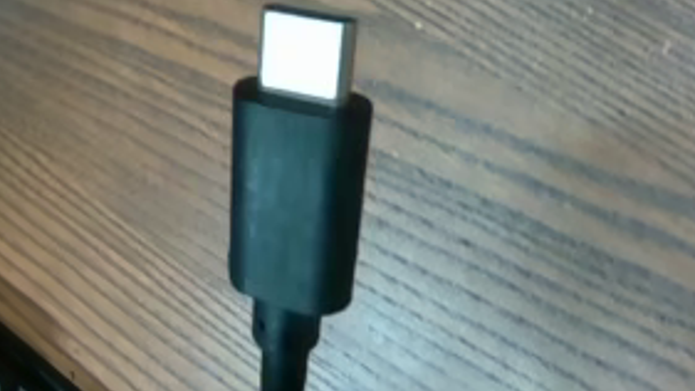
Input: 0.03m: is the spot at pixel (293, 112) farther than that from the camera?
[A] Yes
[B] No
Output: [A]
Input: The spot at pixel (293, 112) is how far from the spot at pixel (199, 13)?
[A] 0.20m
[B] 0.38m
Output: [A]
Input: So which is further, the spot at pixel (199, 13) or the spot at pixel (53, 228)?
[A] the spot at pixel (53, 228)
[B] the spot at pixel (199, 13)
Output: [A]
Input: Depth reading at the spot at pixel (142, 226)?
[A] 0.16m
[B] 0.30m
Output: [B]
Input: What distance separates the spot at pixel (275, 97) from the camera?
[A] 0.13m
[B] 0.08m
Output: [B]
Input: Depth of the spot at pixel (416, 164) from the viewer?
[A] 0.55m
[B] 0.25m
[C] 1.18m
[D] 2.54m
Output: [B]
